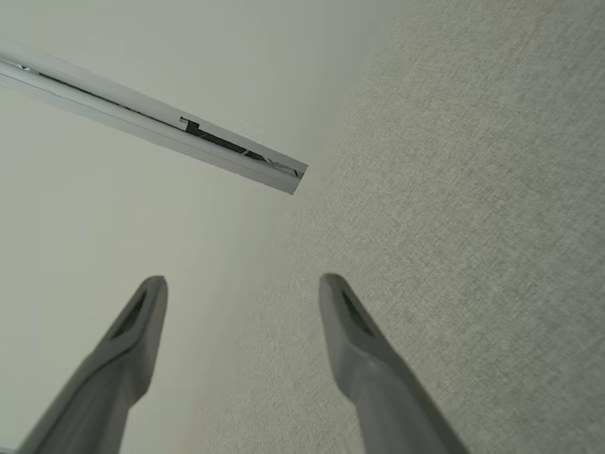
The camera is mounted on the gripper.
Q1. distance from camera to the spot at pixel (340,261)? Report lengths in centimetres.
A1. Around 27.9 cm

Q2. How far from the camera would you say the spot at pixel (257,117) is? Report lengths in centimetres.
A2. Around 68.0 cm

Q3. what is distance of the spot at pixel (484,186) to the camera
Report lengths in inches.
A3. Around 7.8 in

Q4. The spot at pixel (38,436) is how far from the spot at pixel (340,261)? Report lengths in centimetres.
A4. Around 23.6 cm

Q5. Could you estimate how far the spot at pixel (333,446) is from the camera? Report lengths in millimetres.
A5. Around 216 mm

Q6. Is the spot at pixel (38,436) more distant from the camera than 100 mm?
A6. No

